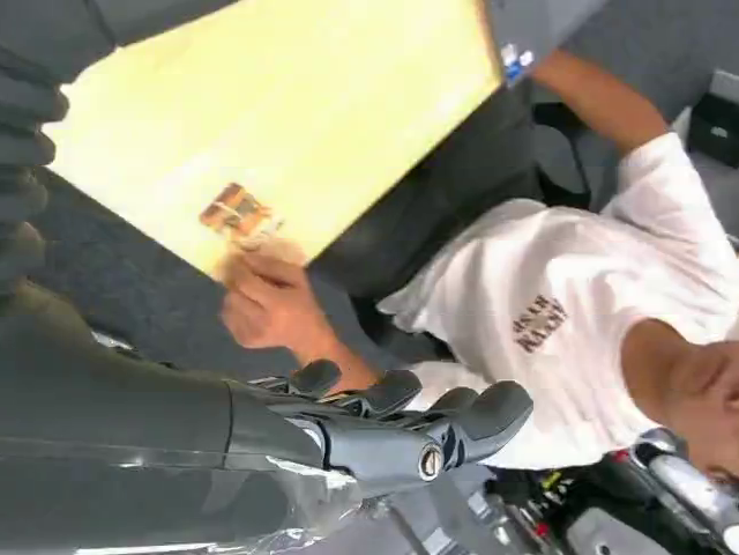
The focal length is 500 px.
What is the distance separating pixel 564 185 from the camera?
114.7 centimetres

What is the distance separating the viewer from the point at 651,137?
71.8 centimetres

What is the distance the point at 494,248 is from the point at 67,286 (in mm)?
1090

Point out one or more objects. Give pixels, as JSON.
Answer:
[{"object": "card", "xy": [236, 213]}]

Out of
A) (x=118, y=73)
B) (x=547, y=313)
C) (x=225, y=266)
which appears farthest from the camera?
(x=547, y=313)

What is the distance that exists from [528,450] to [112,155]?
0.669 meters

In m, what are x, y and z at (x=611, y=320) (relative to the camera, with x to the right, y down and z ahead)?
(0.352, 0.063, 0.719)

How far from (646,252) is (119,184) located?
701 mm

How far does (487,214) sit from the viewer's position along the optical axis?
3.214 feet

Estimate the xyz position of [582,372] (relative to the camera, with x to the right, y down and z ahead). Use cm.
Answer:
(31.5, 14.1, 73.1)

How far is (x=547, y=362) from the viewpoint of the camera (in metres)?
0.759

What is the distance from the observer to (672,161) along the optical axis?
0.715 m

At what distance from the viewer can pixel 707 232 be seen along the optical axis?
2.337 feet

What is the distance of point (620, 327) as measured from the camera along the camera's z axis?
710 mm

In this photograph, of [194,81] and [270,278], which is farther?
[270,278]

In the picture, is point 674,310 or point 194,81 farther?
point 674,310

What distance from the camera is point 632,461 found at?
60.98 inches

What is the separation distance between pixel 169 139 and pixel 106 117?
0.053 meters
